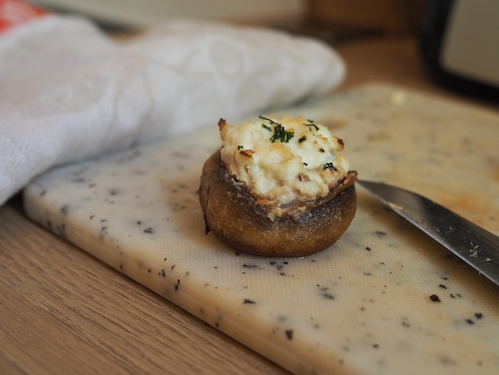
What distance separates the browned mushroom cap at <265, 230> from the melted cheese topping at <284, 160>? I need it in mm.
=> 23mm
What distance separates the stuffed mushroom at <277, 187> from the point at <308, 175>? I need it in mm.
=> 11mm
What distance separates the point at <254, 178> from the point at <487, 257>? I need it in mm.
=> 78mm
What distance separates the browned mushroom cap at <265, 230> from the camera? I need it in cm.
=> 25cm
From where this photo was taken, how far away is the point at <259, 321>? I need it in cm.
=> 24cm
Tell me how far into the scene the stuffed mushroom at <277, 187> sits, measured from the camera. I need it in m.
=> 0.26m
